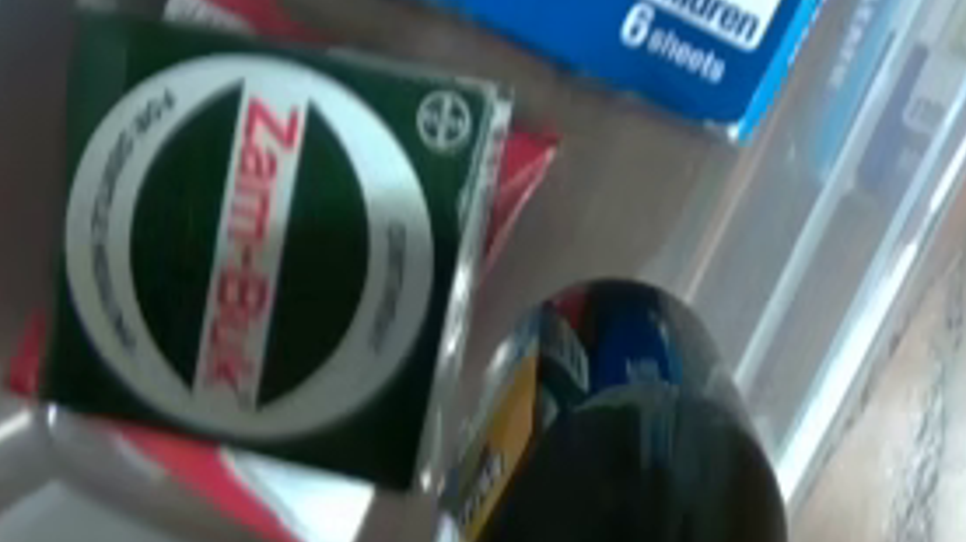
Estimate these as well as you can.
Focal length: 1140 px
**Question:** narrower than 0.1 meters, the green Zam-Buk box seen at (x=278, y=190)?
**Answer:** Yes

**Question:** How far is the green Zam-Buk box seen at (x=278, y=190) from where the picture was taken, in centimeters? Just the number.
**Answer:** 16.3

